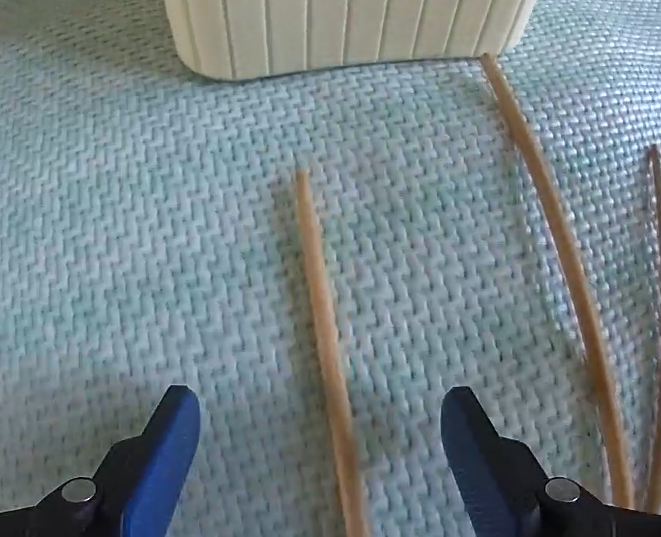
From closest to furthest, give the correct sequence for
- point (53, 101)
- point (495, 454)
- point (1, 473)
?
point (495, 454), point (1, 473), point (53, 101)

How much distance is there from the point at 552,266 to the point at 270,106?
0.119m

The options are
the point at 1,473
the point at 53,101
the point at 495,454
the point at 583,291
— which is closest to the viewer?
the point at 495,454

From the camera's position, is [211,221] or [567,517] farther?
[211,221]

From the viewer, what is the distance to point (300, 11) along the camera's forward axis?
0.154 metres

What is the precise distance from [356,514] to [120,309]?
0.305 ft

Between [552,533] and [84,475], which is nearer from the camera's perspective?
[552,533]

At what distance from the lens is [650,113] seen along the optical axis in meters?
0.192

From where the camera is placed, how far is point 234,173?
0.162m

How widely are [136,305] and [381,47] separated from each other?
5.29 inches

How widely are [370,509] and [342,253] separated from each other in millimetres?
77

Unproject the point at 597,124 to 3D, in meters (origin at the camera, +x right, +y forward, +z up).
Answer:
(0.119, 0.183, 0.064)

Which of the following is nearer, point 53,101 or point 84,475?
point 84,475

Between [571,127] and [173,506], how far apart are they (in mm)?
197

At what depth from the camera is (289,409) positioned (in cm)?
13.0

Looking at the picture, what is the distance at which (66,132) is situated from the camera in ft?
0.553

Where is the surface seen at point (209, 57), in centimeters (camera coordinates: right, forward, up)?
(-4.6, 16.8, 8.1)

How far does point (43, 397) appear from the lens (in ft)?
0.413

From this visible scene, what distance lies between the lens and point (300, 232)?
0.153 metres

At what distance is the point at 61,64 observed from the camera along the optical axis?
0.609 ft

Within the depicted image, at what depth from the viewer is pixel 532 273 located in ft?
0.492

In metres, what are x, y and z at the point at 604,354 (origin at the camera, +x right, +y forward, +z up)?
(0.089, 0.136, -0.028)

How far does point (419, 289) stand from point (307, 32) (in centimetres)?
10.2
